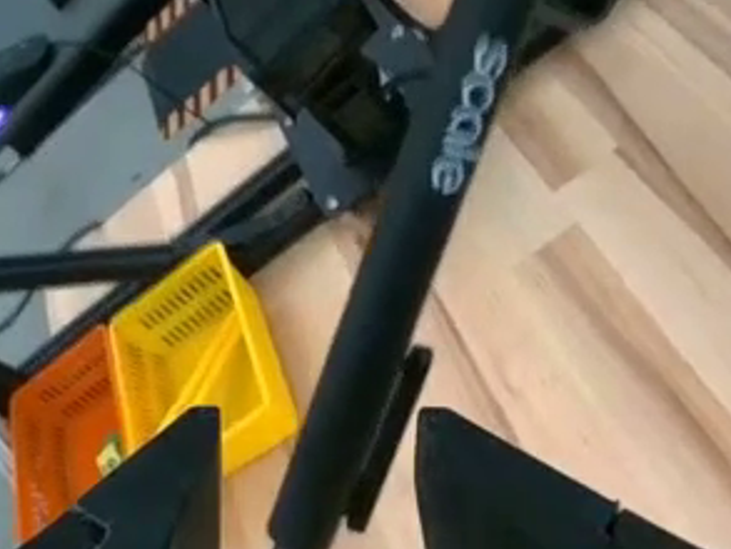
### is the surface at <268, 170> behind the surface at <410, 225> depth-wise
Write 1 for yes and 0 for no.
1

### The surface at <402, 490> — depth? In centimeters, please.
It's roughly 47.5 centimeters from the lens.

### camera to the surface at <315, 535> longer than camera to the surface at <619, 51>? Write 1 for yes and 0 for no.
0

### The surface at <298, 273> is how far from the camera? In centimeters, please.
The surface at <298, 273> sits about 60.1 centimeters away.

